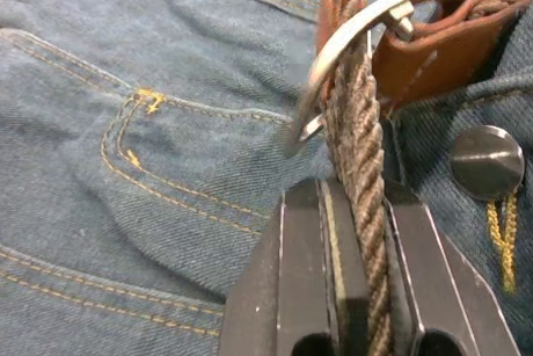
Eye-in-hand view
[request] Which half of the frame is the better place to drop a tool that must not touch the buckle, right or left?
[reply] left
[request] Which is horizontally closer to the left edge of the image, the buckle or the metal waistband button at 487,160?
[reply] the buckle
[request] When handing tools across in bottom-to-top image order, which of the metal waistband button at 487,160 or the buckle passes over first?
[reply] the metal waistband button
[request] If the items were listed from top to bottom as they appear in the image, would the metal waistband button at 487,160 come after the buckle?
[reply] yes
